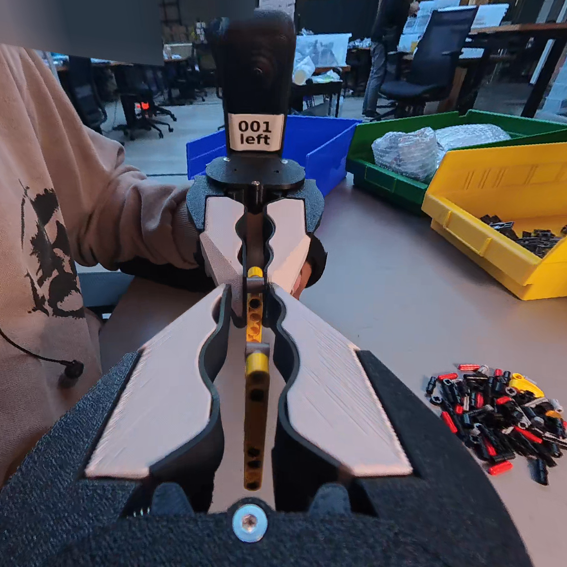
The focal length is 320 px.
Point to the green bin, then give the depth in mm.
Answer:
[386, 184], 570 mm

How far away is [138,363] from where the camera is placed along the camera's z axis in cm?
8.4

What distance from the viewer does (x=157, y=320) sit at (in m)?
0.322

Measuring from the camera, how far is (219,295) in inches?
4.74

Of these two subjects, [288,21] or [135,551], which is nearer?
[135,551]

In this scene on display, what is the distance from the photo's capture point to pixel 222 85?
214 mm

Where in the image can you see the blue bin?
(317, 147)

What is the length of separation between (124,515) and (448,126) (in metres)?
0.840

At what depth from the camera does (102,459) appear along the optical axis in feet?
0.189

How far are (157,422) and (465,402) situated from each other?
254 mm

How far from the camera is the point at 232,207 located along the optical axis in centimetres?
20.7

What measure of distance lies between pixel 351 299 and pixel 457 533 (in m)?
0.314

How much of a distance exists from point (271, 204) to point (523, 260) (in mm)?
275

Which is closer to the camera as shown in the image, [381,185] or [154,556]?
[154,556]

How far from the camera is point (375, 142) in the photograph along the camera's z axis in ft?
1.891

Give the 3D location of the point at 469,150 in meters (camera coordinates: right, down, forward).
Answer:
(0.241, -0.170, 0.470)

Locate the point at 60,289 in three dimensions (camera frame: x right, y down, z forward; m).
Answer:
(-0.184, 0.006, 0.243)

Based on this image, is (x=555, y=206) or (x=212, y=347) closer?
(x=212, y=347)

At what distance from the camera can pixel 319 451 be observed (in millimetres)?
64
